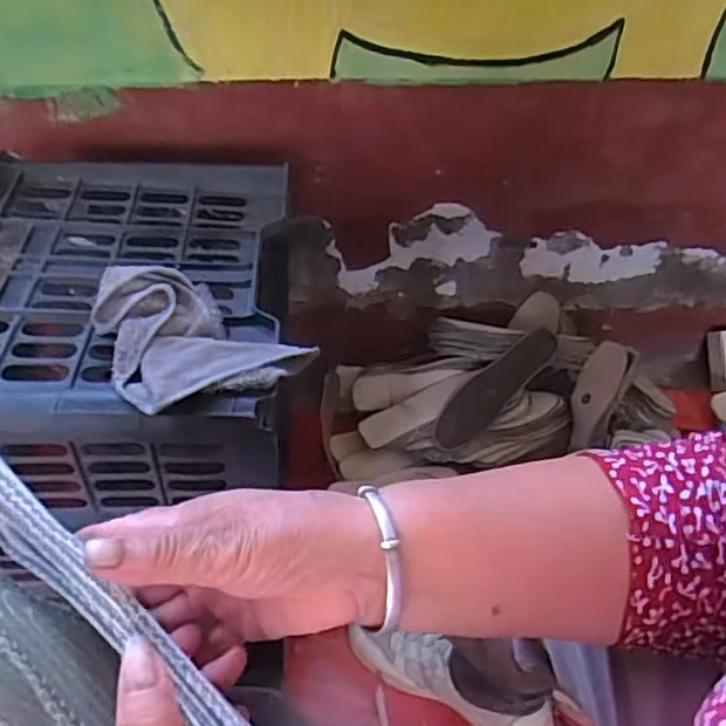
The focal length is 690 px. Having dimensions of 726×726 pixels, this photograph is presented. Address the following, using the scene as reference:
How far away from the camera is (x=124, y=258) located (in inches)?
22.77

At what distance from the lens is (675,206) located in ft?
3.156

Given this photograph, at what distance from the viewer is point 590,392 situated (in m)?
0.958

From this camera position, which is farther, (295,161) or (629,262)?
(629,262)

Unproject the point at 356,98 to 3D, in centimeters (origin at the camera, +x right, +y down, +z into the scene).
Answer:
(-0.7, -30.0, 78.8)

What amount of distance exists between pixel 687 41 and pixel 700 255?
0.344 m

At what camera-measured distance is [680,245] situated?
3.325 feet

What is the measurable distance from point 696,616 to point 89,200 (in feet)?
1.913

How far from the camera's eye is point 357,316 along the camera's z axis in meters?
1.013

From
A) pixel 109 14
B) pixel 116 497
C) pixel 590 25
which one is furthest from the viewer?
pixel 590 25

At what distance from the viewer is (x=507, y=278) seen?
3.306 ft

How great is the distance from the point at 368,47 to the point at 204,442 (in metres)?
0.503

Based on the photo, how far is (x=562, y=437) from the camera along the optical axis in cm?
101.0

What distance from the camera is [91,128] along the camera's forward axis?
77.0cm

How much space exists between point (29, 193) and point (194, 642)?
0.477 meters

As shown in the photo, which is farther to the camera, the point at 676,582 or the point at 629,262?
the point at 629,262

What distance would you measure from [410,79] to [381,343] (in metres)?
0.399

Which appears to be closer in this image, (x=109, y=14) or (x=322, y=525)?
(x=322, y=525)

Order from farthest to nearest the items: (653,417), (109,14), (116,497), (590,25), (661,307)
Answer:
(661,307)
(653,417)
(590,25)
(109,14)
(116,497)

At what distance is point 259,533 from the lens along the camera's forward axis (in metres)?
0.290

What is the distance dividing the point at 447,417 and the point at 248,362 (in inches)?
21.62

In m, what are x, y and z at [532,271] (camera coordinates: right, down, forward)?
(0.246, -0.133, 1.005)

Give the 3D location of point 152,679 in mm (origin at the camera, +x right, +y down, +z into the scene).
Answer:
(-78, 117, 256)
